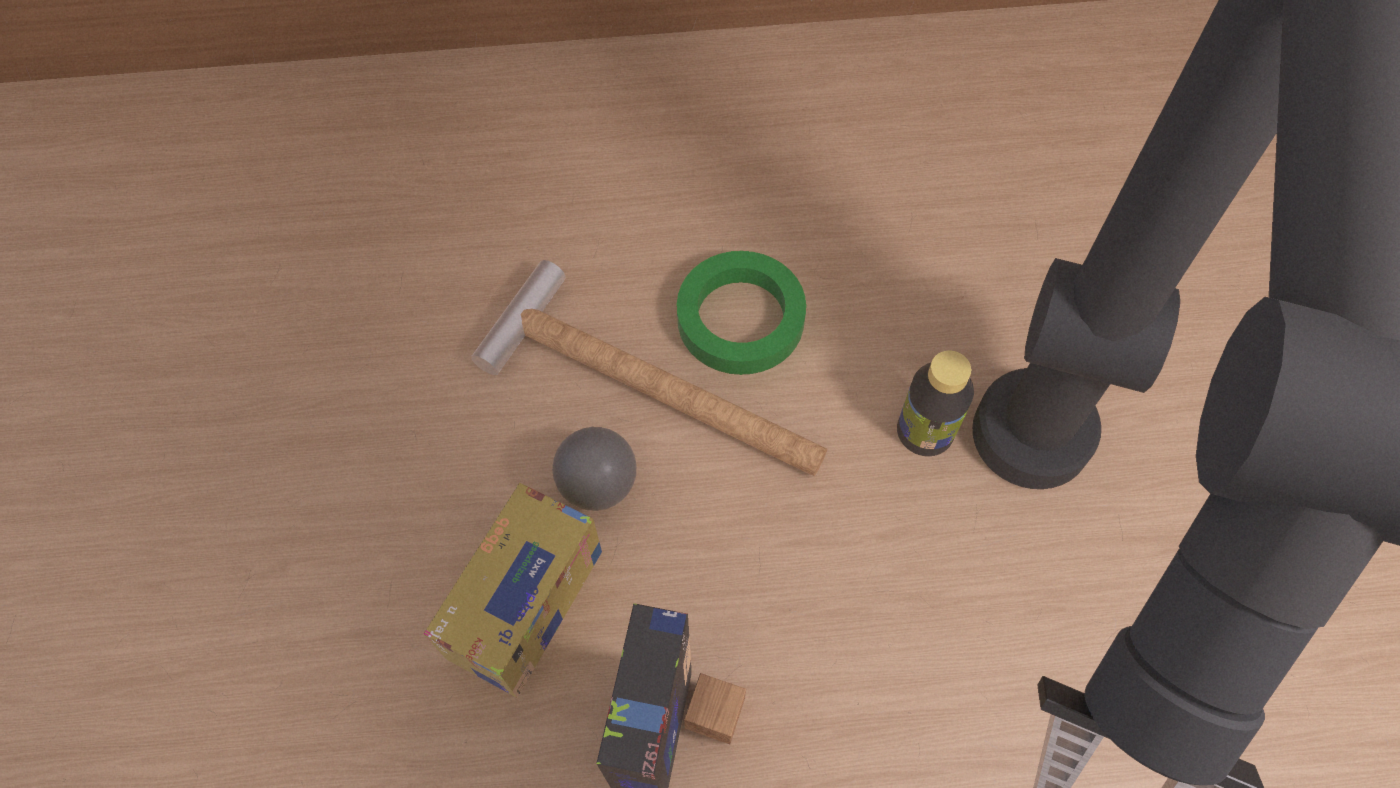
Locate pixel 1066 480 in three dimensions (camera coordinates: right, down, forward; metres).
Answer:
(0.296, 0.070, 0.888)

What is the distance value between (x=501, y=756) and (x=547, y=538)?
0.538 feet

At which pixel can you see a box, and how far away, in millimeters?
(516,589), 785 millimeters

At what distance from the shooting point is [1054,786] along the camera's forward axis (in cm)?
47.2

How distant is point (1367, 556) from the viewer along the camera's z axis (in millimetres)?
392

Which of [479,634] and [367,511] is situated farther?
[367,511]

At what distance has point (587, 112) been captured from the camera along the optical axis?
1083mm

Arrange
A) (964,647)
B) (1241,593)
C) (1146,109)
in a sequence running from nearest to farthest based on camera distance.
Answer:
(1241,593), (964,647), (1146,109)

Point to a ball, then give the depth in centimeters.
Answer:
[594, 468], 84.0 centimeters

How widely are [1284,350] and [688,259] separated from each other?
67.5cm

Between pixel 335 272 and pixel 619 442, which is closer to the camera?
pixel 619 442

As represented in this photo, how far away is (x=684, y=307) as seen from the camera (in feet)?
3.12

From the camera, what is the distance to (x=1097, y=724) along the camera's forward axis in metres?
0.44

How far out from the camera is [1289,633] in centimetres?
40.0

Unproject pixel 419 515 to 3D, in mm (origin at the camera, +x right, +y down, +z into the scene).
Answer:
(-228, 99, 892)

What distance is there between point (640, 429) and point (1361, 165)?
2.013ft

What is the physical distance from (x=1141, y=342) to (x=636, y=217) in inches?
18.97

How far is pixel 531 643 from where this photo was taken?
79.7cm

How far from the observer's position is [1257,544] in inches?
15.53
